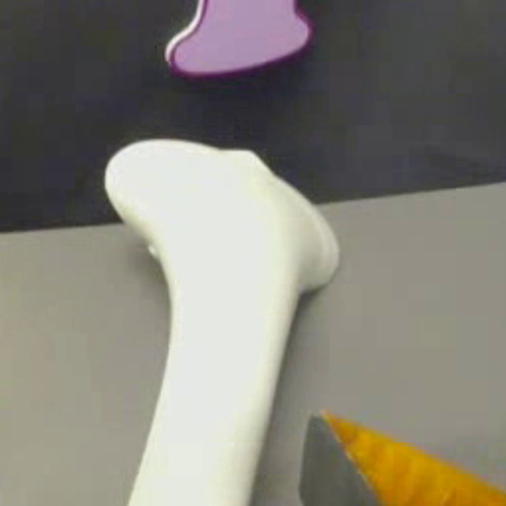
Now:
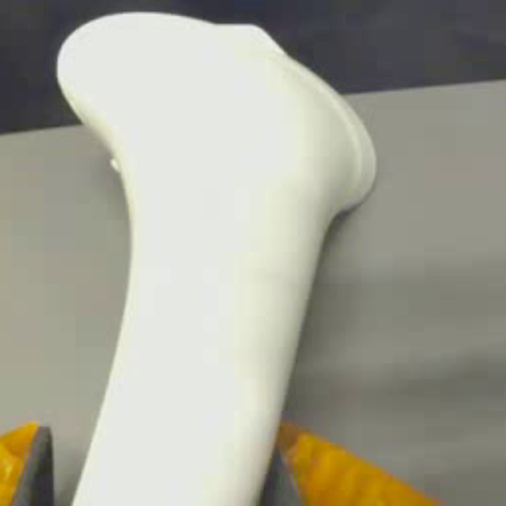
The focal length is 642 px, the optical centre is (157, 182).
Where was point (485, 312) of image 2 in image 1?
[419, 351]
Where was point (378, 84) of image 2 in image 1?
[352, 191]
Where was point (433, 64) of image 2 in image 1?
[401, 173]
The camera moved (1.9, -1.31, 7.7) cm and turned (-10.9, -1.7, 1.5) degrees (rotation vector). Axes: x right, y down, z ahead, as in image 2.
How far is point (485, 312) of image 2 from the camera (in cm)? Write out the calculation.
Match in image 1: (419, 351)
Lens distortion: too large to triangulate
Depth by eye ≈ 16.5 cm
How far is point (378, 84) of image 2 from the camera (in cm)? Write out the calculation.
Match in image 1: (352, 191)
Lens distortion: too large to triangulate
Depth by eye ≈ 60.1 cm
